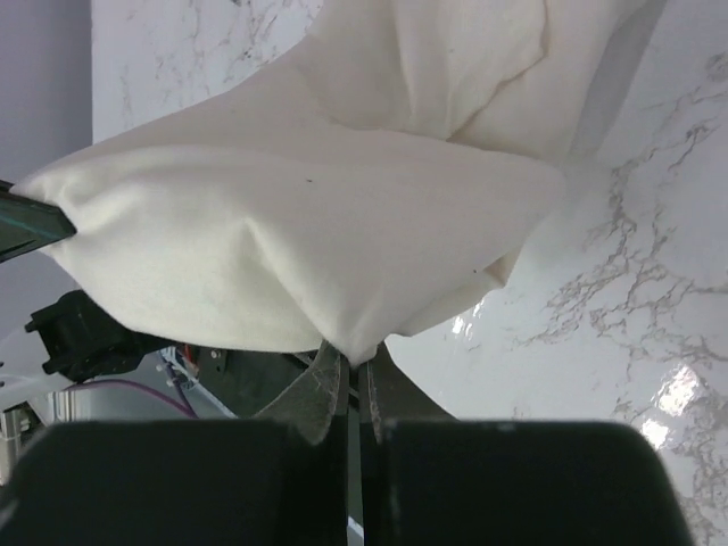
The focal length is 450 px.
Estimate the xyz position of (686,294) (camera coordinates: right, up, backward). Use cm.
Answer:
(17.7, -1.1, -24.0)

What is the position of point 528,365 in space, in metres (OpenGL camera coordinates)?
(0.113, -0.062, -0.302)

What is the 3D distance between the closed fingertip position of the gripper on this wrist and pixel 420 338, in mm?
210

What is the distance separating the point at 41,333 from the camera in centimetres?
42.1

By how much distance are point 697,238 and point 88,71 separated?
74.7 cm

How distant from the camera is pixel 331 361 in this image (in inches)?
4.30

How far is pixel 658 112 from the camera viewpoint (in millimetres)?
233

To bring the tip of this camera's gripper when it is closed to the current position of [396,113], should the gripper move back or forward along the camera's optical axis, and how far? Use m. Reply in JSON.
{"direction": "forward", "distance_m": 0.077}

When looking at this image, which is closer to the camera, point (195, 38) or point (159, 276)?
point (159, 276)

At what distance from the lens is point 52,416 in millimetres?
966

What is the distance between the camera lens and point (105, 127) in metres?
0.596

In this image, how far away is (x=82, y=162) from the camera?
0.184m

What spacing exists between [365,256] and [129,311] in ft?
0.346

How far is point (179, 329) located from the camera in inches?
6.49

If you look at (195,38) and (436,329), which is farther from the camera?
(195,38)

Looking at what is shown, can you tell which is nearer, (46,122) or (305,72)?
(305,72)

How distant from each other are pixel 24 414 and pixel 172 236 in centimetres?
134.1

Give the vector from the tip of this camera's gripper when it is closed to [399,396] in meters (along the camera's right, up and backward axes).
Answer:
(0.009, -0.003, 0.062)

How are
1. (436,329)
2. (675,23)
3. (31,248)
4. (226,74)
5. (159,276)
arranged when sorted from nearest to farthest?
(159,276) → (31,248) → (675,23) → (436,329) → (226,74)

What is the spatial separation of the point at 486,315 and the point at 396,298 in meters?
0.202

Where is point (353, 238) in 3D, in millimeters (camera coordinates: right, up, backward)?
(-3, 11, -135)

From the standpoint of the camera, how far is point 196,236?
0.147 m

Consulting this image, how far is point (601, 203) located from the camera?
0.257 metres

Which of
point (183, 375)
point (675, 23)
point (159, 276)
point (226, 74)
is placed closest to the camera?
point (159, 276)

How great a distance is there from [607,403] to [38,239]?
1.053ft

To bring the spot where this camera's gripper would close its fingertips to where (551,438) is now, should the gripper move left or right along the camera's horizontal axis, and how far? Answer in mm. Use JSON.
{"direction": "right", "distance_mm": 16}

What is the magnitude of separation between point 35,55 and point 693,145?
729 mm
